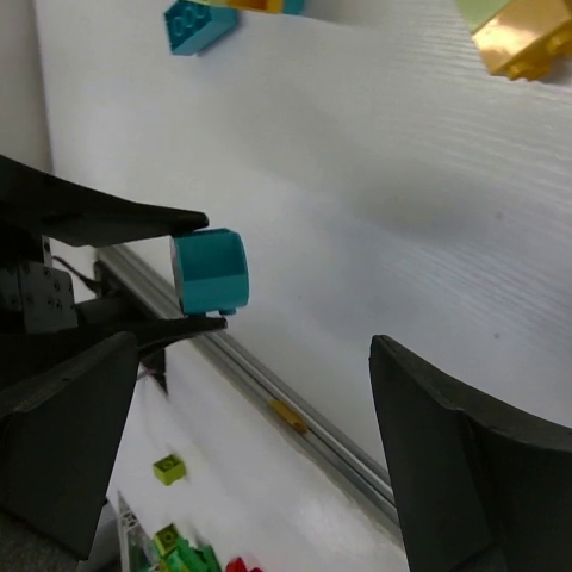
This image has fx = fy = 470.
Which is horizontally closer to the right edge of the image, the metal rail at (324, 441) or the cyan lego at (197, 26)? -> the metal rail
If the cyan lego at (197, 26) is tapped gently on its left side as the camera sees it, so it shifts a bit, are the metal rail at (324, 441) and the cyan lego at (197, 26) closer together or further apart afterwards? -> closer together
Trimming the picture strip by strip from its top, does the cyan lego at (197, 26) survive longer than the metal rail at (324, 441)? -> no
